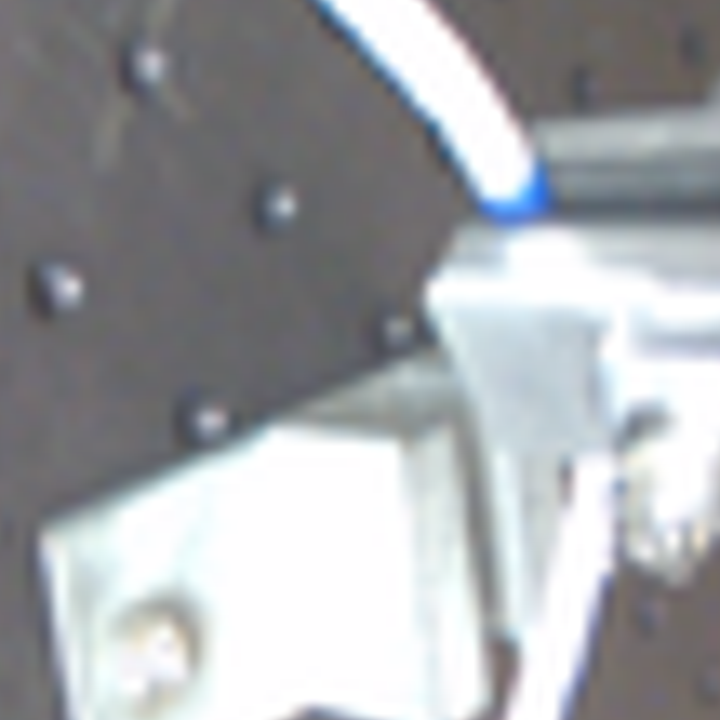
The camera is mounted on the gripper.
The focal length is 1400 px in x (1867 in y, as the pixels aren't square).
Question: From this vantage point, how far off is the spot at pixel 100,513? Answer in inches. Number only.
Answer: 6.7

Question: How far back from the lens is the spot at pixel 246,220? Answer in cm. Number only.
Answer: 18.8

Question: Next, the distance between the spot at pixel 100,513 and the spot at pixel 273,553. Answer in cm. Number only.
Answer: 2.6

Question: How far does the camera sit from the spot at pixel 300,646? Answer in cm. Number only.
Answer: 18.8

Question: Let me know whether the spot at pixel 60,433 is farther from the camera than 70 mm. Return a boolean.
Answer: True

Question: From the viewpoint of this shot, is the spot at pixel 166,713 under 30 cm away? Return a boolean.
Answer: True

